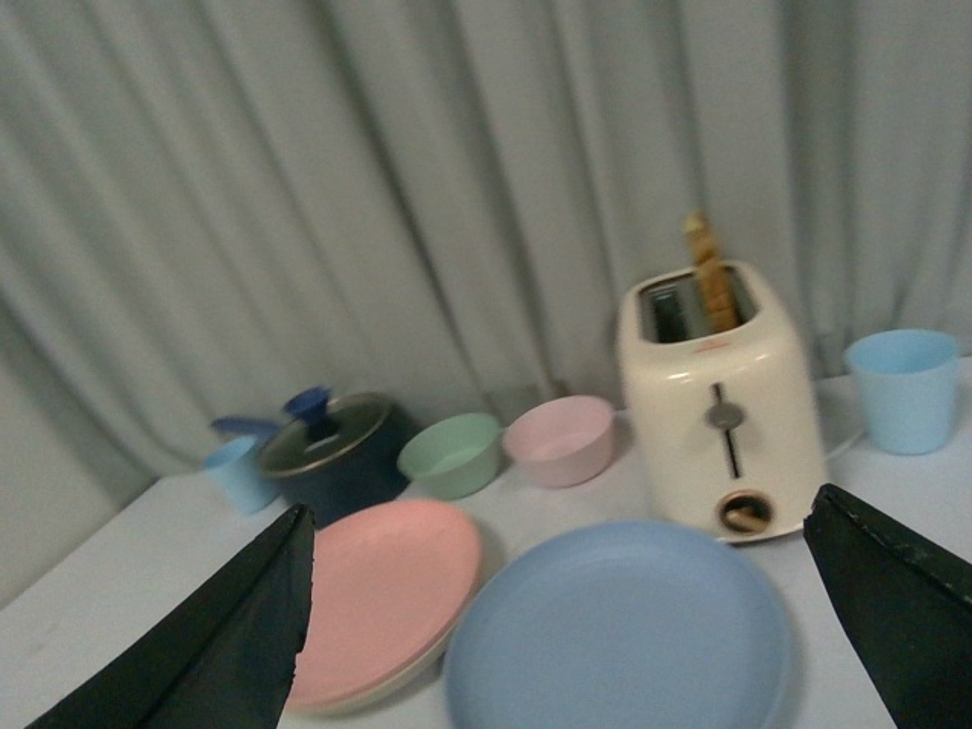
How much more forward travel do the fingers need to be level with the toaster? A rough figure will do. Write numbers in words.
ten inches
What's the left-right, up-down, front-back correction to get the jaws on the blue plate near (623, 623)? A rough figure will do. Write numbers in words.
right three inches / down twelve inches / forward eight inches
